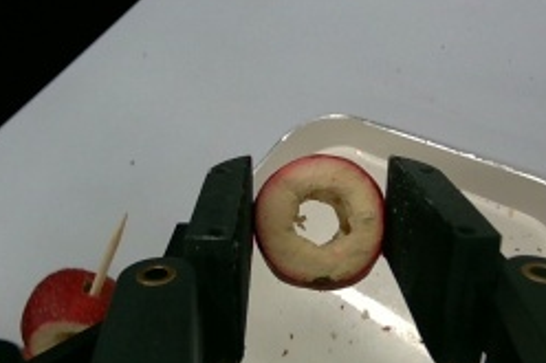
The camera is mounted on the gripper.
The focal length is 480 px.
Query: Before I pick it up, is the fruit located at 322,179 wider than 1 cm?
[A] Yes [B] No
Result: [A] Yes
